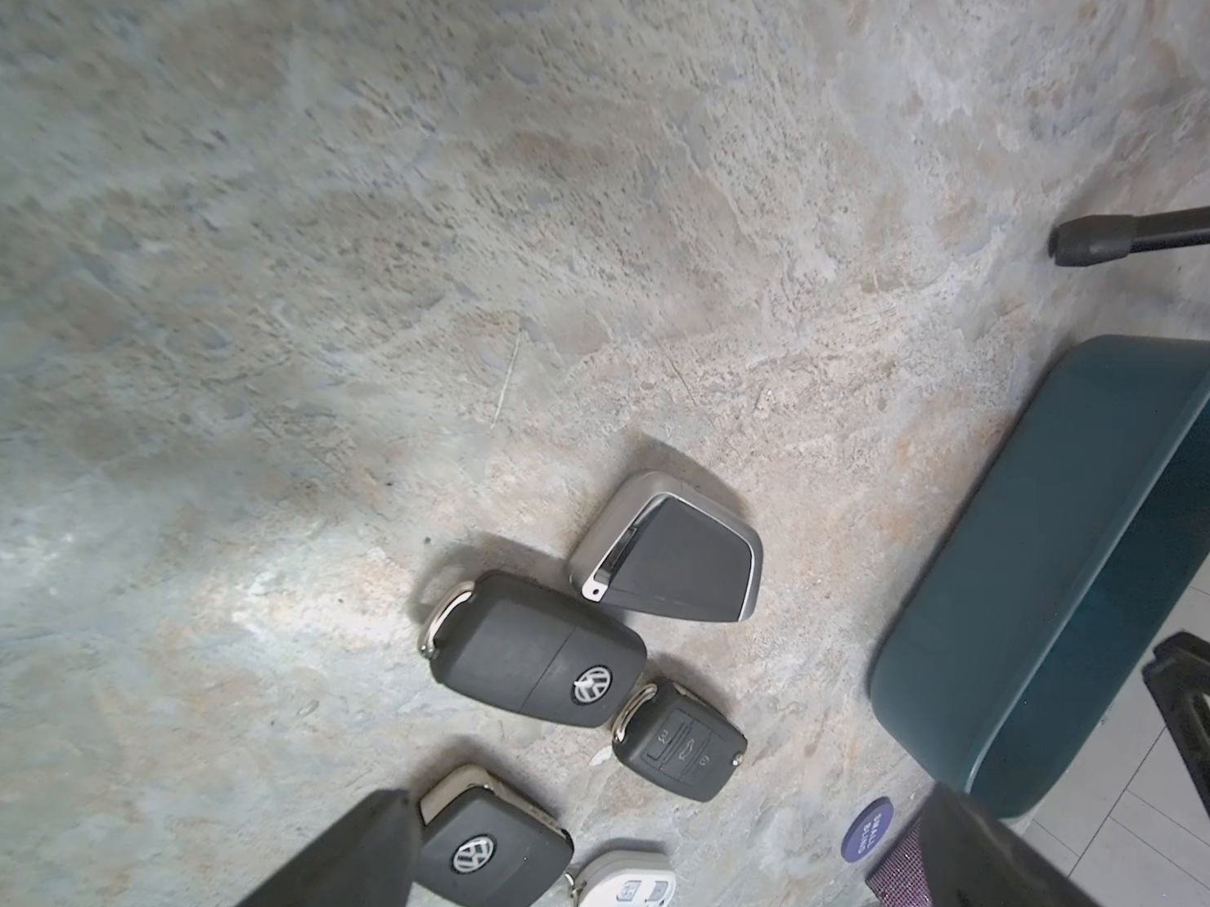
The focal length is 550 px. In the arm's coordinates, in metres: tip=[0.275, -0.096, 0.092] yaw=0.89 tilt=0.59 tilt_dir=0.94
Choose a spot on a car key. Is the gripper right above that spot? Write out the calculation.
Car key: pixel (521, 647)
Where the gripper would land: (533, 606)
Gap right in the image: about -0.005 m
Gap up in the image: about -0.010 m
Image right, in the arm's axes = (cos(yaw), sin(yaw)) = (cos(0.89), sin(0.89)) = (0.629, 0.777)
Image up, in the arm's axes = (-sin(yaw), cos(yaw)) = (-0.777, 0.629)
Move = gap right * image right + gap up * image up = -0.005 * (0.629, 0.777) + (-0.010) * (-0.777, 0.629) = (0.005, -0.010) m
New position = tip + move = (0.275, -0.096) + (0.005, -0.010) = (0.280, -0.106) m
Distance to move = sqrt(0.005^2 + (-0.010)^2) = 0.011 m
Lined up (within 0.02 m)? 0.011 < 0.02, so yes
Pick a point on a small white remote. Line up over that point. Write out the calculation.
Small white remote: pixel (624, 882)
Where the gripper would land: (533, 606)
Gap right in the image: about 0.024 m
Gap up in the image: about -0.139 m
Image right, in the arm's axes = (cos(yaw), sin(yaw)) = (cos(0.89), sin(0.89)) = (0.629, 0.777)
Image up, in the arm's axes = (-sin(yaw), cos(yaw)) = (-0.777, 0.629)
Move = gap right * image right + gap up * image up = 0.024 * (0.629, 0.777) + (-0.139) * (-0.777, 0.629) = (0.123, -0.069) m
New position = tip + move = (0.275, -0.096) + (0.123, -0.069) = (0.398, -0.165) m
Distance to move = sqrt(0.123^2 + (-0.069)^2) = 0.141 m
Already lined up (within 0.02 m)? 0.141 >= 0.02, so no
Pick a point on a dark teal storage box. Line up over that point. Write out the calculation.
Dark teal storage box: pixel (1115, 483)
Where the gripper would land: (533, 606)
Gap right in the image: about 0.232 m
Gap up in the image: about -0.007 m (as if seen from straight overhead; perspective puts the point's pixel above the landing spot)
Image right, in the arm's axes = (cos(yaw), sin(yaw)) = (cos(0.89), sin(0.89)) = (0.629, 0.777)
Image up, in the arm's axes = (-sin(yaw), cos(yaw)) = (-0.777, 0.629)
Move = gap right * image right + gap up * image up = 0.232 * (0.629, 0.777) + (-0.007) * (-0.777, 0.629) = (0.151, 0.176) m
New position = tip + move = (0.275, -0.096) + (0.151, 0.176) = (0.426, 0.080) m
Distance to move = sqrt(0.151^2 + 0.176^2) = 0.232 m
Already lined up (within 0.02 m)? 0.232 >= 0.02, so no
